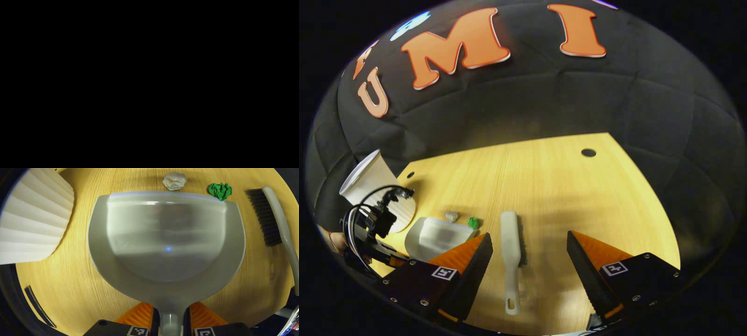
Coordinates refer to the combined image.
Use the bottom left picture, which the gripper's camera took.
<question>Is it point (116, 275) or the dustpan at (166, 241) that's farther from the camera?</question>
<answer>the dustpan at (166, 241)</answer>
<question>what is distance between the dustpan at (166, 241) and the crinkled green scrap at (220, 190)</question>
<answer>about 14.9 centimeters</answer>
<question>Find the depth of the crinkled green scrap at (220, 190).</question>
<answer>about 15.4 centimeters</answer>
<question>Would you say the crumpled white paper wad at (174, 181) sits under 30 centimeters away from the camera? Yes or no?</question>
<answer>yes</answer>
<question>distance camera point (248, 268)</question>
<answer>about 16.3 centimeters</answer>
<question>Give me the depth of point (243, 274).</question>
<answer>about 16.4 centimeters</answer>
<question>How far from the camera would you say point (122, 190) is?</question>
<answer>about 18.1 centimeters</answer>
